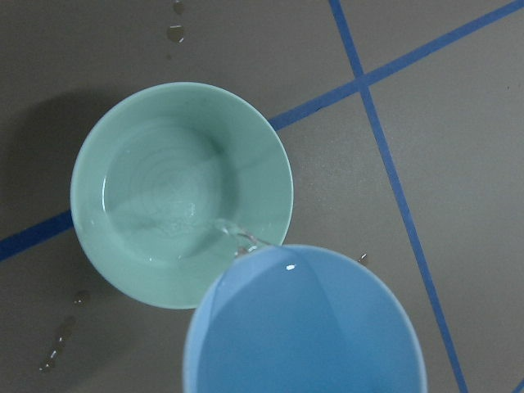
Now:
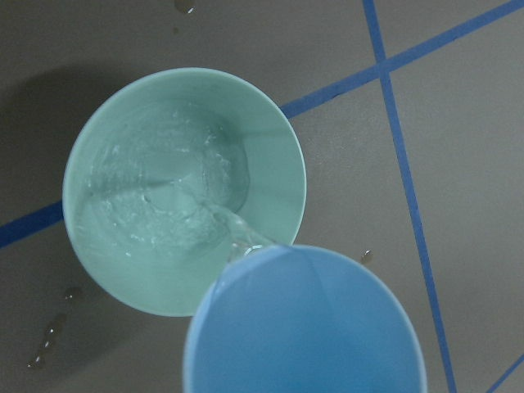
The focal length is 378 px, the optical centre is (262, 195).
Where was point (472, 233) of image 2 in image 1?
[467, 236]
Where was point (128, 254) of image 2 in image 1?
[131, 258]
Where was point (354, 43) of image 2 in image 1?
[332, 61]
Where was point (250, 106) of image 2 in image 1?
[236, 116]
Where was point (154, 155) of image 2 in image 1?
[153, 167]
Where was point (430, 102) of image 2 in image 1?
[411, 112]
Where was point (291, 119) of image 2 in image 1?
[277, 130]
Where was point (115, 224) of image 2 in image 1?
[118, 231]
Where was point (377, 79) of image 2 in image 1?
[357, 93]
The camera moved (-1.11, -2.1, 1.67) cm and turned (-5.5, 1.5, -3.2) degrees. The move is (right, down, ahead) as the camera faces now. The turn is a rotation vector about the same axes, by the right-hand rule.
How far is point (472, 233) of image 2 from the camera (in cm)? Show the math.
In image 1: (467, 236)
Lens distortion: small
With the camera's turn undone = (467, 236) rotated by (5.5, -1.5, 3.2) degrees = (451, 210)
Shift in y = 210 - 233 = -23 px
Pixels from centre = 210 - 195 = 15 px
Depth = (focal length · move down - pixels from centre · move ahead) / shift = (378 · (-2.1) - 15 · 1.67) / (-23) = (-793.8 - 25.05) / (-23) = -818.85 / (-23) = 35.6 cm
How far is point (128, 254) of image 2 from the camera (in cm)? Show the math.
In image 1: (131, 258)
Lens distortion: small
With the camera's turn undone = (131, 258) rotated by (5.5, -1.5, 3.2) degrees = (119, 214)
Shift in y = 214 - 254 = -40 px
Pixels from centre = 214 - 195 = 19 px
Depth = (focal length · move down - pixels from centre · move ahead) / shift = (378 · (-2.1) - 19 · 1.67) / (-40) = (-793.8 - 31.73) / (-40) = -825.53 / (-40) = 20.6 cm
